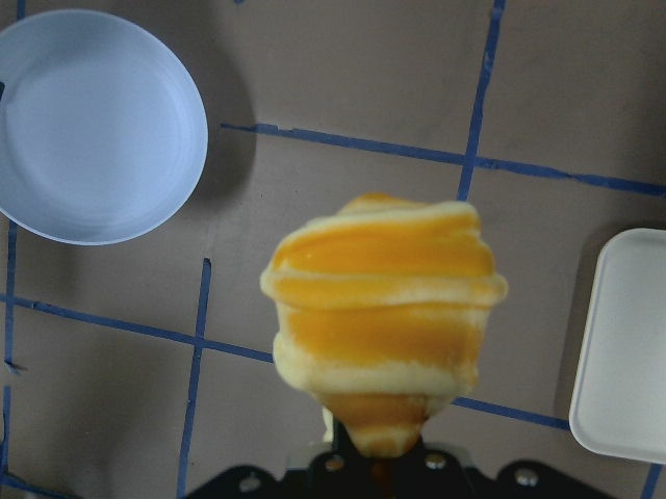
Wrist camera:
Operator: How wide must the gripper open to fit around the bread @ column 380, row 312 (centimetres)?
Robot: 6.4 cm.
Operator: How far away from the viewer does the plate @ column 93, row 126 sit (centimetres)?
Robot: 51.2 cm.
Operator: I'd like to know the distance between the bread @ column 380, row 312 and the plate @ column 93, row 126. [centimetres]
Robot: 49.6 cm.
